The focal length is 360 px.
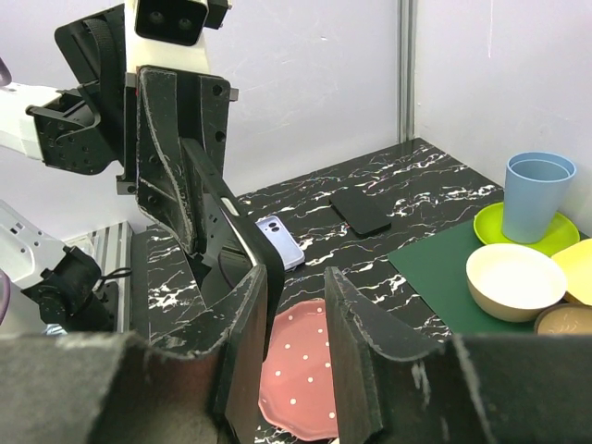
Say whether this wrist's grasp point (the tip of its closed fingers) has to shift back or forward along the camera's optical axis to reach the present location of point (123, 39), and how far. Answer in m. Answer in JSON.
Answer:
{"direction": "forward", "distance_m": 0.115}

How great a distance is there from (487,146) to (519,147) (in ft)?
0.26

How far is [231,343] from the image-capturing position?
76 millimetres

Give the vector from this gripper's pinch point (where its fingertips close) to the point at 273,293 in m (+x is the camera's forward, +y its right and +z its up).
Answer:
(0.007, -0.010, -0.010)

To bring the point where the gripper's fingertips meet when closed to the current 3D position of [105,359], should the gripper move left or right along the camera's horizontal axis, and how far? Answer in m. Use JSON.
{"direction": "left", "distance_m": 0.016}

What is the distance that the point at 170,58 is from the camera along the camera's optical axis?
0.25 metres

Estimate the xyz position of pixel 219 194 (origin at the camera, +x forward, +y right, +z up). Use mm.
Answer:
(190, -42, 16)

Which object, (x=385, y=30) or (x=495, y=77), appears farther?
(x=385, y=30)

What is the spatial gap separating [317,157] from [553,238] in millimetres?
528

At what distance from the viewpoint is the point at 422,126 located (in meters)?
0.90

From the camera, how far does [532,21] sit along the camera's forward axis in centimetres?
54.3

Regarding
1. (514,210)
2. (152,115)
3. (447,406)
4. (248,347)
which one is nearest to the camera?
(447,406)

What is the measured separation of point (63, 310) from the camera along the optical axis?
1.609 ft

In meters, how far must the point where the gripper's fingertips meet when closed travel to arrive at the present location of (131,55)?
0.20

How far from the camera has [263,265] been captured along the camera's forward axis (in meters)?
0.15

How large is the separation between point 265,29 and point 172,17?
1.773ft

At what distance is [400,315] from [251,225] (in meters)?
0.41

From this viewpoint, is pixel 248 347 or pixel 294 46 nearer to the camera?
pixel 248 347

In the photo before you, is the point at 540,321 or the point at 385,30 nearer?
the point at 540,321

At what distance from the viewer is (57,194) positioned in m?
0.75

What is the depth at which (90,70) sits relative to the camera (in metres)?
0.29

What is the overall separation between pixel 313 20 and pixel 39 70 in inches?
20.28

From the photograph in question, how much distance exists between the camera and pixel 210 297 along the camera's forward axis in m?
0.21

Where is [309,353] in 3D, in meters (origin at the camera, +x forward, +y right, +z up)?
(0.484, 0.013, -0.171)

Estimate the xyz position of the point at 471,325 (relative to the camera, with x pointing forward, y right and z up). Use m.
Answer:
(0.486, 0.232, -0.134)

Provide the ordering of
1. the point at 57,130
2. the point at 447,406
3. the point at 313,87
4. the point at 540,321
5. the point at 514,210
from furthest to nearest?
the point at 313,87 → the point at 514,210 → the point at 540,321 → the point at 57,130 → the point at 447,406

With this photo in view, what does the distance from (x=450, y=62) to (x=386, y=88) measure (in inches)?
6.68
